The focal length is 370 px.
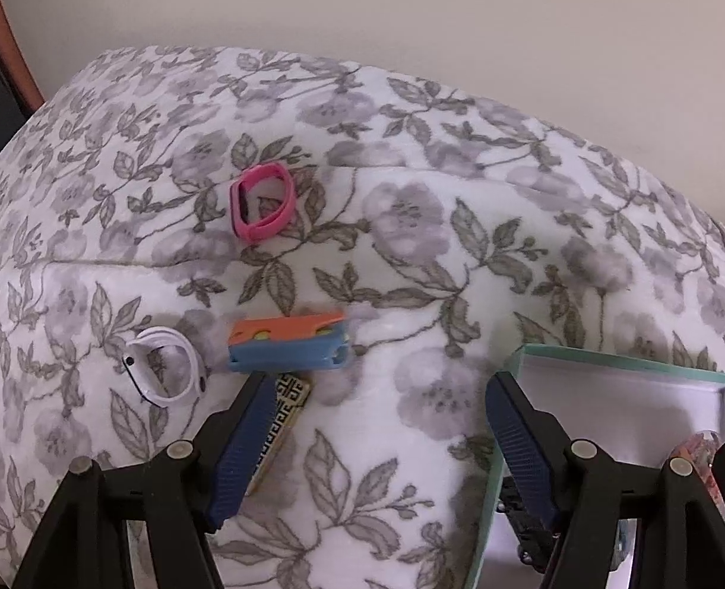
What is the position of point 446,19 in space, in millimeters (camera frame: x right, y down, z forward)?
(81, -275, 283)

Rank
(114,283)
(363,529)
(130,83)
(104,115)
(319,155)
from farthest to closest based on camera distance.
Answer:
1. (130,83)
2. (104,115)
3. (319,155)
4. (114,283)
5. (363,529)

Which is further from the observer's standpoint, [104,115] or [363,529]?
[104,115]

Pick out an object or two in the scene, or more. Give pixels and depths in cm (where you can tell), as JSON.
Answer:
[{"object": "white band", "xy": [164, 368]}, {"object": "floral blanket", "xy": [410, 231], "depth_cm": 25.8}, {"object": "pink band", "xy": [262, 205]}, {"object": "orange-and-blue toy", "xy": [288, 344], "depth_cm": 19.6}]

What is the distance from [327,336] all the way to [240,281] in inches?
3.46

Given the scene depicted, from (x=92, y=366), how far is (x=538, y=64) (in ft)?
1.567

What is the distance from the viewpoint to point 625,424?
192 mm

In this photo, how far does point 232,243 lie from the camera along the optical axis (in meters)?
0.263

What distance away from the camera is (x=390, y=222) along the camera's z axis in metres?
0.262

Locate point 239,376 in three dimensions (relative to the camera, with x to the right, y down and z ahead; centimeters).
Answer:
(-7.9, 5.2, 22.1)

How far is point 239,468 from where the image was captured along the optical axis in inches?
3.21

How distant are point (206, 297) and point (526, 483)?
230mm

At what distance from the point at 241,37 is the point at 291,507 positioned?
0.536m

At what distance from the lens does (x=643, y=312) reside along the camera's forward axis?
227 millimetres

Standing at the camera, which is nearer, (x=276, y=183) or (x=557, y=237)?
(x=557, y=237)

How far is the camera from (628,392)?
0.201 m

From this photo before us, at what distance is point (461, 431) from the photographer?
0.203 m

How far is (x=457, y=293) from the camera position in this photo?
24.0cm
